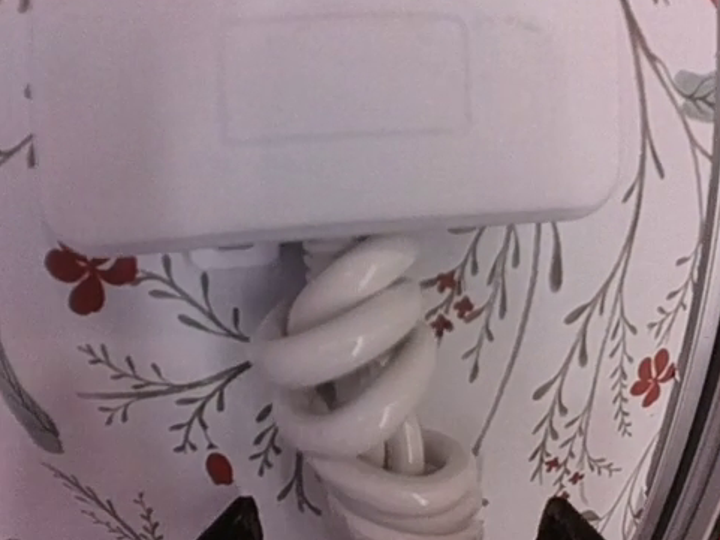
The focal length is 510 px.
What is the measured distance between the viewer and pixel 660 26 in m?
0.09

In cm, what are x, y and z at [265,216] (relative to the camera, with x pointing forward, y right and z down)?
(5.9, -1.1, -0.6)

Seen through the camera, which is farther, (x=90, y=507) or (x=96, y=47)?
(x=90, y=507)

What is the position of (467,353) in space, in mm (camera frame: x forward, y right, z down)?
(101, 22, 17)

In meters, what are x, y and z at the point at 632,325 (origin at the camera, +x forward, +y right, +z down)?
(0.105, 0.062, 0.013)

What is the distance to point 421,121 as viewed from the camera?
0.06 m

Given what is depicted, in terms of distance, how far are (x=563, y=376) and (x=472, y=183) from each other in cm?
6.6

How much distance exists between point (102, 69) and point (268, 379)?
46 millimetres

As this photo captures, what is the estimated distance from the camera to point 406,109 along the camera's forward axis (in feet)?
0.19

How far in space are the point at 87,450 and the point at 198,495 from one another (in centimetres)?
2.6

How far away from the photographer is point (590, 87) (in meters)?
0.06

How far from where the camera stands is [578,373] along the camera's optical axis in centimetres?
10.7

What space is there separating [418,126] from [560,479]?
0.10 metres

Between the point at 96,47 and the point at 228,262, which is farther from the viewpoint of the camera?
the point at 228,262

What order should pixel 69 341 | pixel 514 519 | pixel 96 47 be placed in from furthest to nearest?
pixel 514 519 > pixel 69 341 > pixel 96 47

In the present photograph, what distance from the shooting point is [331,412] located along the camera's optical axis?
0.07 metres

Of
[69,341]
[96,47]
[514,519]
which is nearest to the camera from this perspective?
[96,47]

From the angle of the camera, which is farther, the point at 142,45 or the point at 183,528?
the point at 183,528

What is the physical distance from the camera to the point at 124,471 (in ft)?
0.32

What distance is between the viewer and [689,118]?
0.09m

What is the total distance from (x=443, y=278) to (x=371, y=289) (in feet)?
0.10

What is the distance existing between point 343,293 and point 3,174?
0.227 ft

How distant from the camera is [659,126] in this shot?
3.66 inches
